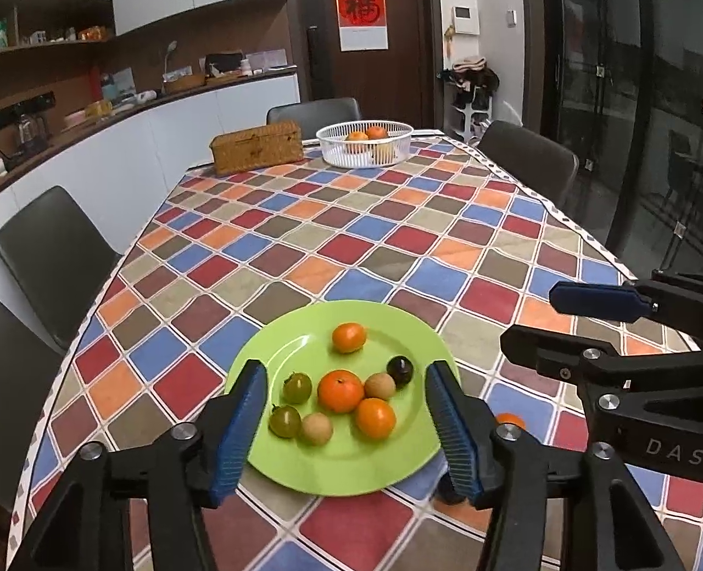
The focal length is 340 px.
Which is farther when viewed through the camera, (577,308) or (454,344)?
(454,344)

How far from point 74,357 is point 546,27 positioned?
7.423ft

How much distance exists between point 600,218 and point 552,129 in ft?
1.938

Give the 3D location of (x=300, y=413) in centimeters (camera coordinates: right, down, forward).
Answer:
(-4.7, 11.8, 29.4)

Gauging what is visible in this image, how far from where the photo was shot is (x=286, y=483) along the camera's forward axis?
0.743ft

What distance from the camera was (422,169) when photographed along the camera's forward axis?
77.9 cm

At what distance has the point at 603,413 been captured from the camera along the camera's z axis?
70mm

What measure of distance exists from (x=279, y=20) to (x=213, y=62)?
18.80 inches

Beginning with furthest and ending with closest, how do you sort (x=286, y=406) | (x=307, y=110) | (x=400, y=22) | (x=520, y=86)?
(x=400, y=22) > (x=520, y=86) > (x=307, y=110) > (x=286, y=406)

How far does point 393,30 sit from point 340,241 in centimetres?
216.0

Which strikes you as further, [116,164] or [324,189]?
[116,164]

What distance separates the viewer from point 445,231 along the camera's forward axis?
0.539 metres

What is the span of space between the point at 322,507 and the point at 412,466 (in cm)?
7.9

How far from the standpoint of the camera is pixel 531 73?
4.581 ft

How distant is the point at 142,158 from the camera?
4.763 ft

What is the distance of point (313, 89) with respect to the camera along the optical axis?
79.89 inches

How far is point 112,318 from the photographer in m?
0.424

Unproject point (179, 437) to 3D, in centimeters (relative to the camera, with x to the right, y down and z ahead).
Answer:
(-4.6, 4.1, 7.6)

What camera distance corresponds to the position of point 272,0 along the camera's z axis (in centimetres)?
141.4

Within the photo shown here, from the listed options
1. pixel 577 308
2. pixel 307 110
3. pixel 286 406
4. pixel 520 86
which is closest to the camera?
pixel 577 308

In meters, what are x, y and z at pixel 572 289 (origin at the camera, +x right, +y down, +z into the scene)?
(0.115, 0.002, 0.149)

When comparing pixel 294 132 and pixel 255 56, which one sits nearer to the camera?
pixel 294 132

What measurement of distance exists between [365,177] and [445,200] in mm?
209
